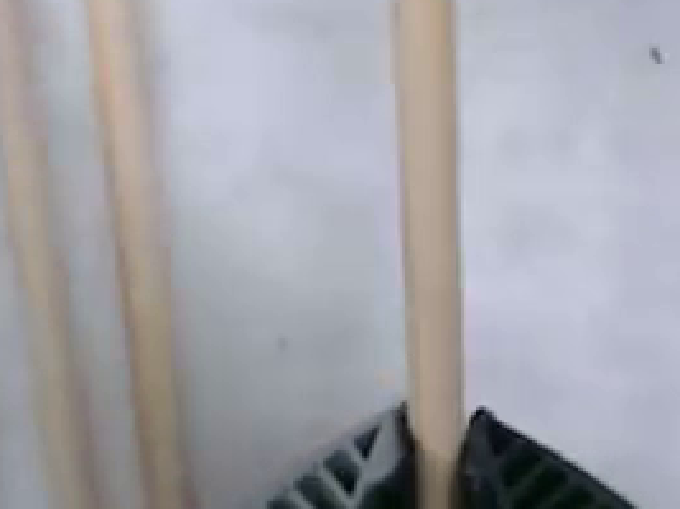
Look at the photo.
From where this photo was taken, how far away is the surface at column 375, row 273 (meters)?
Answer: 0.163 m
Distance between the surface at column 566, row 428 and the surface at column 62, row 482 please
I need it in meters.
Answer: 0.078 m
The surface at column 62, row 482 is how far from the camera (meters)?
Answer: 0.186 m
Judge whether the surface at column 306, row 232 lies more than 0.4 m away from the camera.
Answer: No
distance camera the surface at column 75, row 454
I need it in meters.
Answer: 0.183 m
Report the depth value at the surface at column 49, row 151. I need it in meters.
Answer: 0.167 m
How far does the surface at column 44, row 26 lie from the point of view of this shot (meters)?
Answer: 0.161 m
